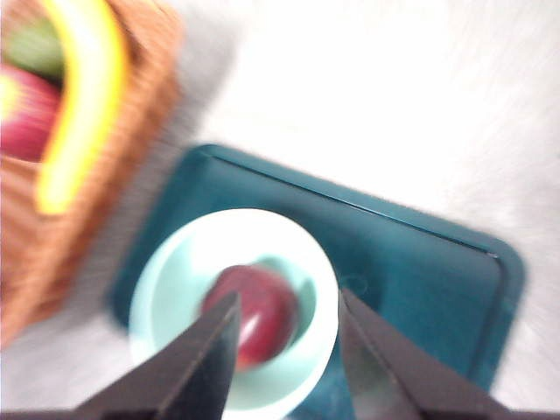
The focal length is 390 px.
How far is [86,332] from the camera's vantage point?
30.6 cm

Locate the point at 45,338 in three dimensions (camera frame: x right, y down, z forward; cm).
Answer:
(-19.0, 10.2, 31.2)

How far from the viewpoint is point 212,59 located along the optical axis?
357 mm

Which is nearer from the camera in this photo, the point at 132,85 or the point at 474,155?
the point at 474,155

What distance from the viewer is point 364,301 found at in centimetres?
26.4

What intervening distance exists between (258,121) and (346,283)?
0.151 metres

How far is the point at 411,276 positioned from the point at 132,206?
227 mm

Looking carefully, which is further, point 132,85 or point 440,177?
point 132,85

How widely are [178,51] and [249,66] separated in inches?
2.99

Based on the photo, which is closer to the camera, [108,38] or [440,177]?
[440,177]

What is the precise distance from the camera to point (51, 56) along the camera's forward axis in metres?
0.317

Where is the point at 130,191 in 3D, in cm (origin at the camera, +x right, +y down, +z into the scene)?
(-13.2, -1.5, 33.5)

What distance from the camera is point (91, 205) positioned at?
296 mm

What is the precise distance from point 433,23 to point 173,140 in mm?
233

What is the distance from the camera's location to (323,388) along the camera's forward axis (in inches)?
10.09

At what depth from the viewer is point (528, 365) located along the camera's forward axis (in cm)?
23.4

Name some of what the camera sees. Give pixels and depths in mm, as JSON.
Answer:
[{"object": "plum", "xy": [255, 314], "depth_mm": 225}]

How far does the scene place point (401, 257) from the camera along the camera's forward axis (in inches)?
10.48
